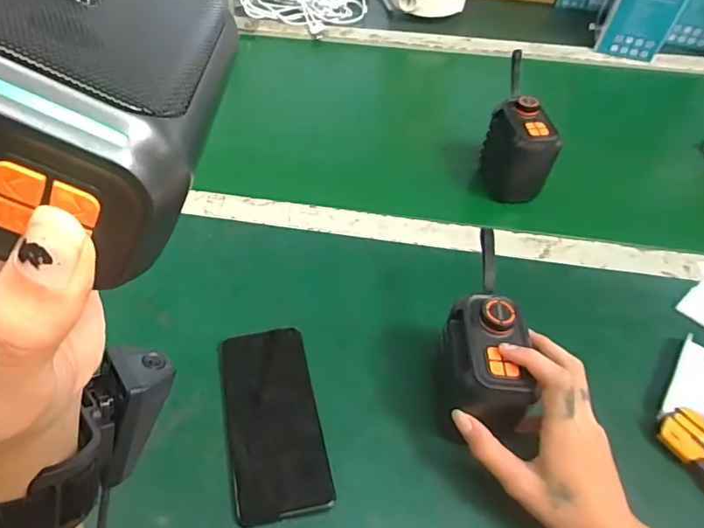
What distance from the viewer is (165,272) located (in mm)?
491

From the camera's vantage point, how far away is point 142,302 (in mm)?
467

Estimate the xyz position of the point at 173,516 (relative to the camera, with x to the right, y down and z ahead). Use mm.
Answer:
(-132, 184, 362)

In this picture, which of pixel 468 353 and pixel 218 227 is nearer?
pixel 468 353

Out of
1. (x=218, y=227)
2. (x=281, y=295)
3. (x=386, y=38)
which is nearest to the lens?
(x=281, y=295)

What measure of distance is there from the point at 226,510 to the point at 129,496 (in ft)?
0.240

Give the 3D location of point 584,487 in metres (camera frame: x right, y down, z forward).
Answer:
(0.147, 0.143, 0.346)

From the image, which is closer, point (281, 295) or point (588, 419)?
point (588, 419)

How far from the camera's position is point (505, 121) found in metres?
0.589

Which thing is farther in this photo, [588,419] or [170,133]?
[588,419]

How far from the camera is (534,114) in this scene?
22.99 inches

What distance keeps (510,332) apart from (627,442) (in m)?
0.154

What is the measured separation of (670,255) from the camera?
1.926 feet

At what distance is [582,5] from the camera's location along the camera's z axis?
3.125 ft

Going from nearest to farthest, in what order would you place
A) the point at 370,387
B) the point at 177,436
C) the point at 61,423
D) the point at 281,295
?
the point at 61,423 < the point at 177,436 < the point at 370,387 < the point at 281,295

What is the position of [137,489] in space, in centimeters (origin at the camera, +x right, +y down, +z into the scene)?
(-16.3, 17.0, 37.0)

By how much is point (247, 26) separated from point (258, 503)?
771mm

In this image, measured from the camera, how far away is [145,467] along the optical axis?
0.382 metres

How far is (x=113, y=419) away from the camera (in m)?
0.225

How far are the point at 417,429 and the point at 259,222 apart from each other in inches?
10.93

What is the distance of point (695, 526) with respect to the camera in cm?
41.2

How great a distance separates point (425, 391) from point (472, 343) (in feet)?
0.251

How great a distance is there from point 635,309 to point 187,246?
0.452m
